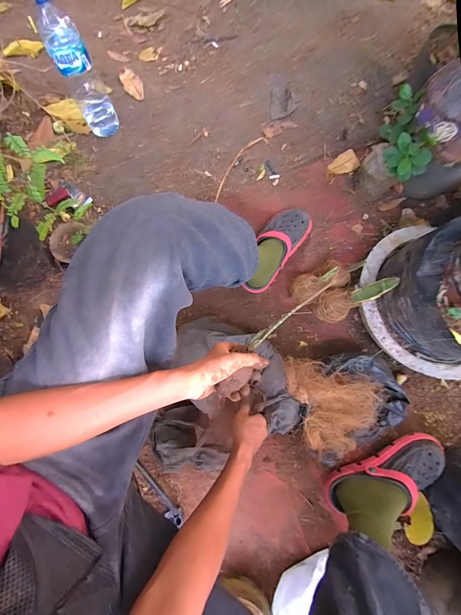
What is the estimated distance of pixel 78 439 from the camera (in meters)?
0.361

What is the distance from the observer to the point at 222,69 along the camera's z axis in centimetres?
95.1

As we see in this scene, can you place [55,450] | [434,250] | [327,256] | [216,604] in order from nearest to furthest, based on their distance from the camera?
[55,450] → [216,604] → [434,250] → [327,256]

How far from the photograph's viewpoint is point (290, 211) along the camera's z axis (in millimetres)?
777

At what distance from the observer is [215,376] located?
16.73 inches

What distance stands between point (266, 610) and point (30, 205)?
105.3cm

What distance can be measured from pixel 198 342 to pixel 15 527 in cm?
42.5

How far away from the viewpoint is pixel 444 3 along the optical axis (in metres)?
1.084

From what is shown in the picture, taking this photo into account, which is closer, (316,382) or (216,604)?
(216,604)

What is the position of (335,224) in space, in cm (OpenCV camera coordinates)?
(29.7, -23.5, 82.9)

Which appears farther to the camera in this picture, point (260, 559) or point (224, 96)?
point (224, 96)

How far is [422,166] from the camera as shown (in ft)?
2.269

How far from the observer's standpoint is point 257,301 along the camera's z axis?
2.590ft

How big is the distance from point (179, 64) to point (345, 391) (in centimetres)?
109.9

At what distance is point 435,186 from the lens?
78.1cm

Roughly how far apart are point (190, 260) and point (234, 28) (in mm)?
1025

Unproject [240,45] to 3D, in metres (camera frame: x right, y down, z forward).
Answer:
(0.034, -0.861, 0.959)

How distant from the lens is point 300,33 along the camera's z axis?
965mm

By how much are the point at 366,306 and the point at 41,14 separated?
1014 mm

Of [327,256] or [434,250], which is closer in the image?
[434,250]

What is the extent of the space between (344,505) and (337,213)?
2.339 feet

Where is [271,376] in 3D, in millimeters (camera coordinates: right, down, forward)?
(94, 158, 666)

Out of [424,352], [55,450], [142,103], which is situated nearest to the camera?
[55,450]
